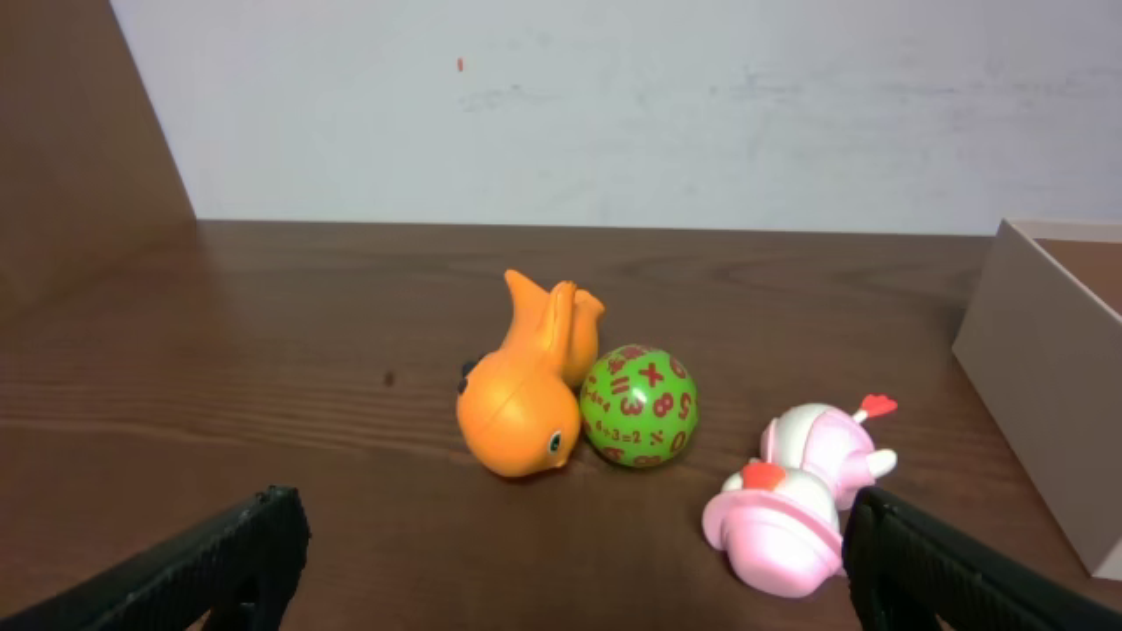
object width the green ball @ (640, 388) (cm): 6.2
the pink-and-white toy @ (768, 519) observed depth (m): 0.245
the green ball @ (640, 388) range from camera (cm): 29.6
